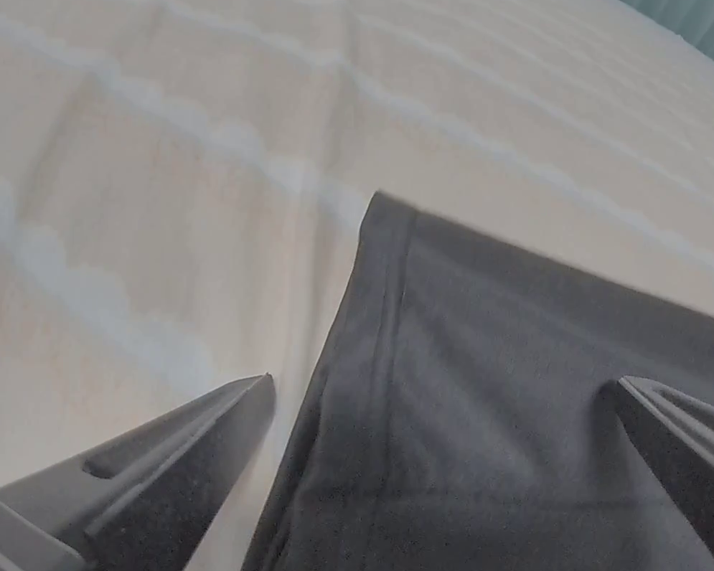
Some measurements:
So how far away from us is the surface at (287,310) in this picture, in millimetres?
About 108 millimetres from the camera.

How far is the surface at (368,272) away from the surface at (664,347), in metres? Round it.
It comes to 0.12 metres.

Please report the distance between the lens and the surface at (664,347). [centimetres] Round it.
I'd estimate 12 centimetres.

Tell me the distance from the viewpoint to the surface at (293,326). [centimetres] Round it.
Approximately 11 centimetres.

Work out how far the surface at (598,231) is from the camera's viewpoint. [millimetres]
It's about 151 millimetres away.

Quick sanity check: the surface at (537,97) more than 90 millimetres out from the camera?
yes

